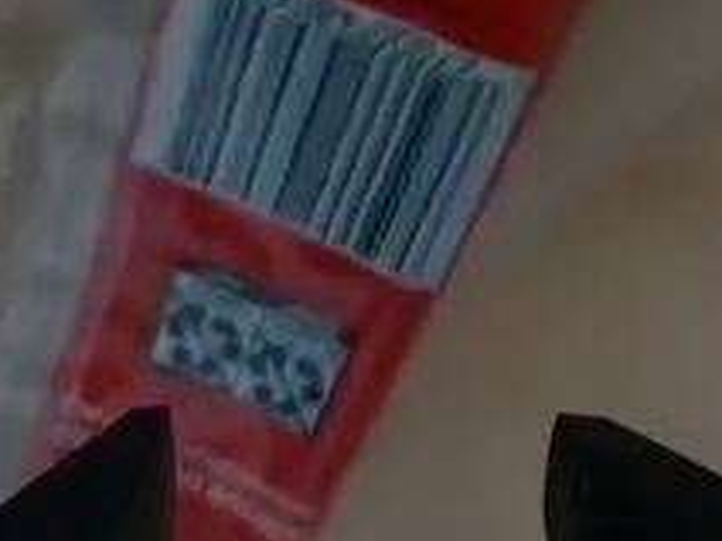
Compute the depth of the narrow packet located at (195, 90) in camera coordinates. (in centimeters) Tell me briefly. Seen from the camera, the narrow packet located at (195, 90) lies at a depth of 11.5cm.
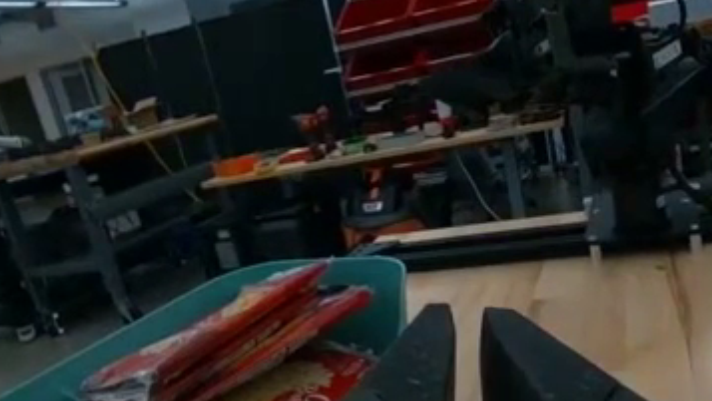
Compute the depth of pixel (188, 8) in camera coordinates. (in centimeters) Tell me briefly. Seen from the camera, pixel (188, 8) lies at a depth of 540.1cm.
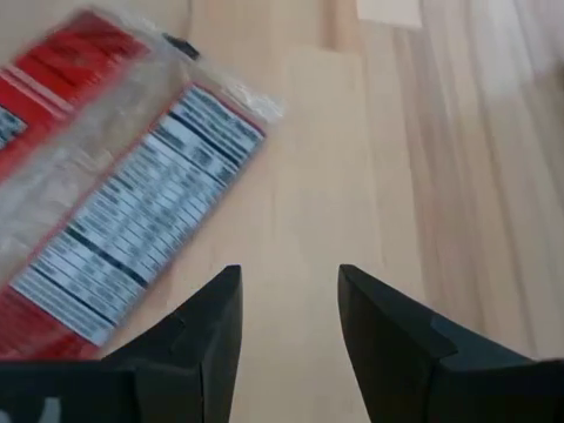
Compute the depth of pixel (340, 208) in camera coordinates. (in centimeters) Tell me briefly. Seen from the camera, pixel (340, 208) lies at a depth of 17.5cm.
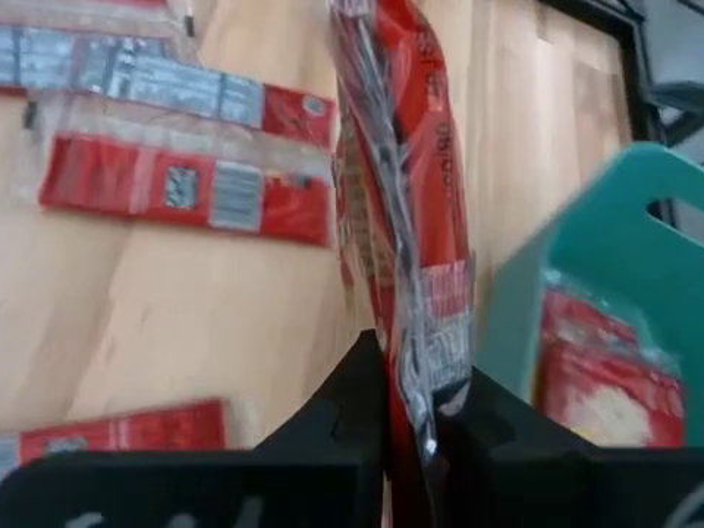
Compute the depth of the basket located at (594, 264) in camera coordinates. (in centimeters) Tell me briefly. Seen from the camera, the basket located at (594, 264) lies at a depth of 33.5cm.
